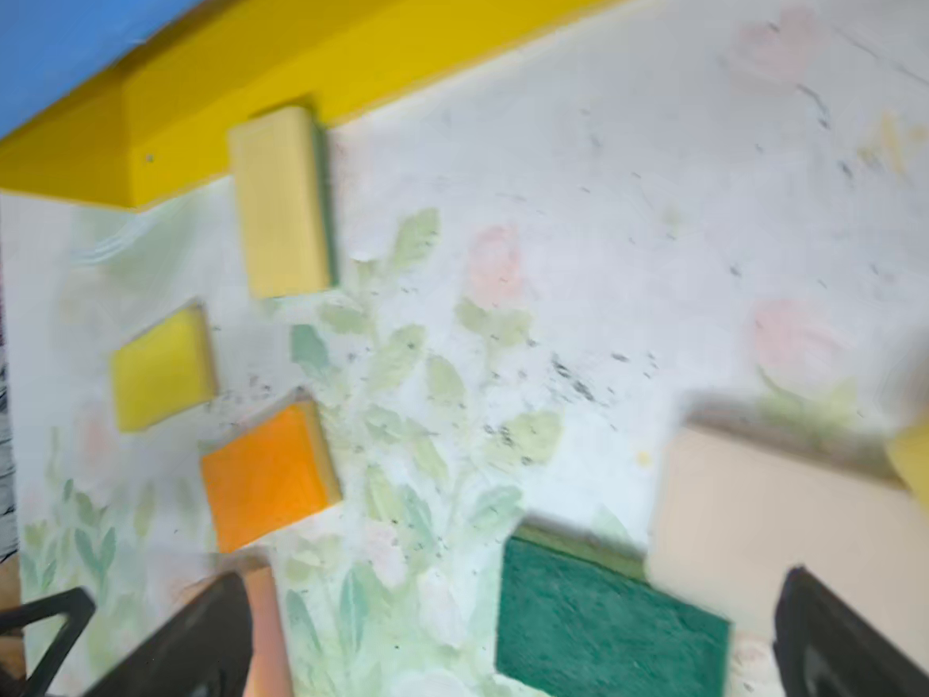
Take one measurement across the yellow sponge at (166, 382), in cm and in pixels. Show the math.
Real size ≈ 6.9 cm
Edge pixels: (144, 334), (179, 411)
Apparent size = √((179 - 144)² + (411 - 334)²) = 85 px
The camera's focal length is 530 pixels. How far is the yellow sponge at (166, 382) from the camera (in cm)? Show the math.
Depth = focal length · real size / apparent size = 530 · 6.9 / 85 = 43.0 cm
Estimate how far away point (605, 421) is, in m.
0.28
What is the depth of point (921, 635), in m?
0.20
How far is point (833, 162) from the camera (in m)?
0.24
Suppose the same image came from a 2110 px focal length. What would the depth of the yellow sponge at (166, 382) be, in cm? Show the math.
Depth = focal length · real size / apparent size = 2110 · 6.9 / 85 = 171.3 cm
